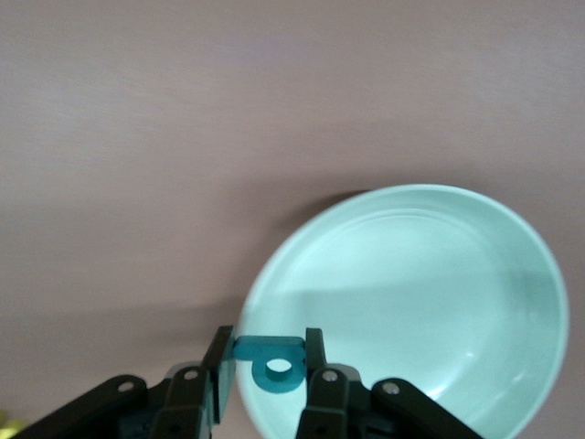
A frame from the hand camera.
Please identify which of the point at (x=321, y=411) and the point at (x=365, y=155) is nearest the camera. Answer: point at (x=321, y=411)
